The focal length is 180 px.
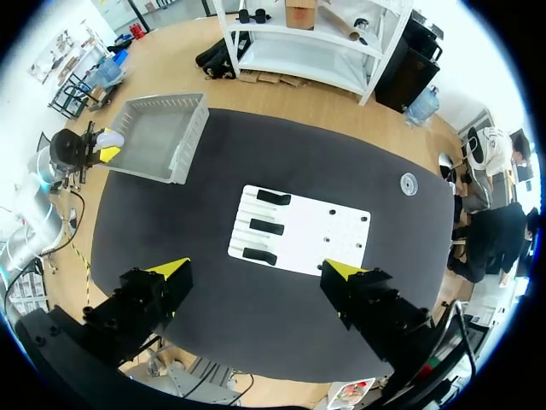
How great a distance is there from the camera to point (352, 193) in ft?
1.252

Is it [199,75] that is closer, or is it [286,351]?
[286,351]

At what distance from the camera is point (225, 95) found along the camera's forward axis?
1.350 m

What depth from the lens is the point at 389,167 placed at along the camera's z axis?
0.385 meters

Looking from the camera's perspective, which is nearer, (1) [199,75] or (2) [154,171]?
(2) [154,171]

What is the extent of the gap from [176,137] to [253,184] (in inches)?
10.47

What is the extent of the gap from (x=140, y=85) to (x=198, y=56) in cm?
89.7

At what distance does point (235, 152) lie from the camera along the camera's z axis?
421mm

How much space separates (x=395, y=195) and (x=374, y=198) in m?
0.070

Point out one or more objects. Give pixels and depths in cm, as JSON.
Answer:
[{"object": "board", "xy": [328, 235], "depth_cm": 36.3}, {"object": "box", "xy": [158, 137], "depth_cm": 45.4}]

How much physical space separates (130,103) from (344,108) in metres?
1.443

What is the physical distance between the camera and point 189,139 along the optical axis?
0.380 meters

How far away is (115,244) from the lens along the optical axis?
1.310ft

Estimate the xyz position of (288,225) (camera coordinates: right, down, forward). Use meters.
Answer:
(0.055, 0.054, 0.374)

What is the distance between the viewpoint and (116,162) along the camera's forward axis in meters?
0.439

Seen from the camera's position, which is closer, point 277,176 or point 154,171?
point 277,176

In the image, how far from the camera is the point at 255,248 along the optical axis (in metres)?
0.354

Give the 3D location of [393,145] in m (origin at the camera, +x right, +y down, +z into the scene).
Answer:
(1.072, -0.440, 1.142)
